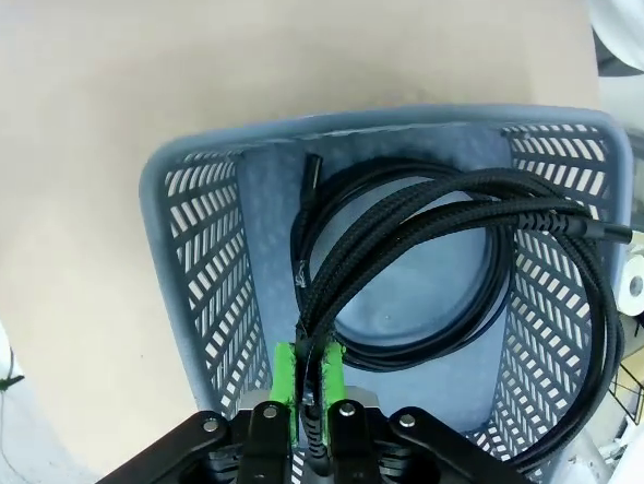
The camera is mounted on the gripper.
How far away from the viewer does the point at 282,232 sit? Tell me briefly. The point at 282,232 is at a depth of 28.1 cm.
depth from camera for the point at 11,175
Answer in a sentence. The image puts the point at 11,175 at a depth of 27.2 cm.
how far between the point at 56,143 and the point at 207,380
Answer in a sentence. The point at 56,143 and the point at 207,380 are 23.5 cm apart.
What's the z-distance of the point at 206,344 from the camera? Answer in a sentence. Along the camera's viewing axis, the point at 206,344 is 19.1 cm out.
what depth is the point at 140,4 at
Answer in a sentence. The point at 140,4 appears at a camera distance of 23.5 cm.
